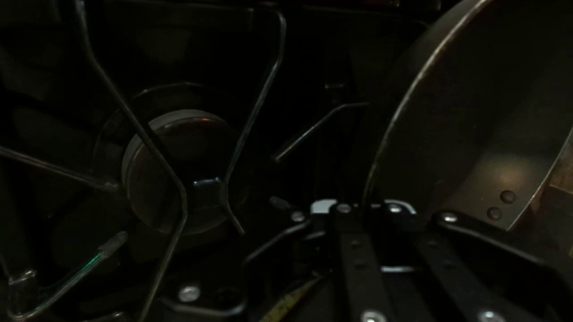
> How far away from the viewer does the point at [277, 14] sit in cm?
19 cm
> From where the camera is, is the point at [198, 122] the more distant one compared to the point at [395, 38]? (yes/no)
No
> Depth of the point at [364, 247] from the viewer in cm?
9 cm
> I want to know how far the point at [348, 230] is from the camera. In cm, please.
10 cm
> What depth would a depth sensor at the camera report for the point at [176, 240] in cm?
21 cm
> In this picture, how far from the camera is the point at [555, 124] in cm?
19 cm
